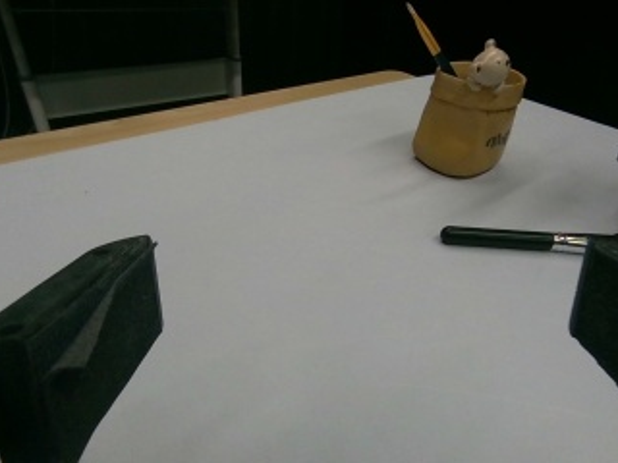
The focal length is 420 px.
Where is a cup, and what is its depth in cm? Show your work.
Location: (466, 120)
Endpoints: (424, 104), (509, 132)
Apparent size = sqrt((509 - 424)^2 + (132 - 104)^2) = 89 px
Actual size ≈ 7.3 cm
Depth = focal length * actual size / apparent size = 420 * 7.3 / 89 = 34.4 cm
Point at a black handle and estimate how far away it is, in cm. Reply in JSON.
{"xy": [456, 236], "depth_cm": 27.7}
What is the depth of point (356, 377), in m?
0.192
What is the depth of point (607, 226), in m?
0.315
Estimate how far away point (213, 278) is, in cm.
23.6
